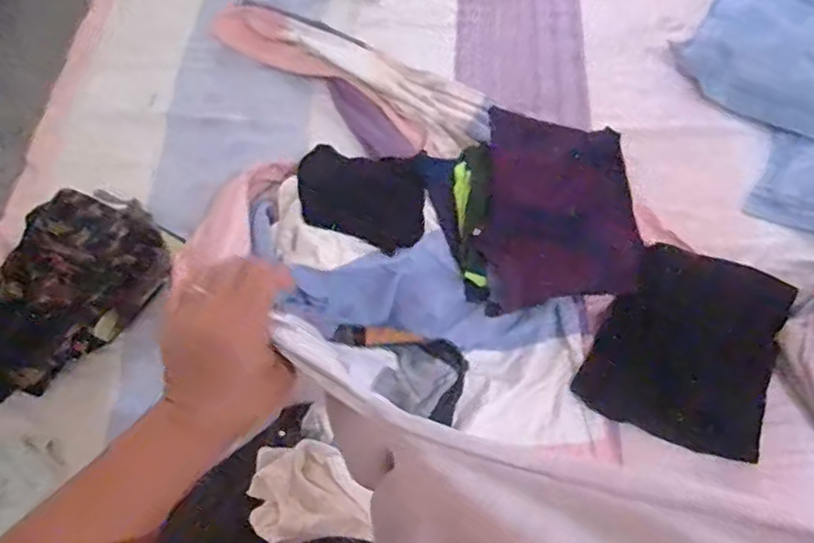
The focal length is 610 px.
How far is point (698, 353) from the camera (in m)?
0.93
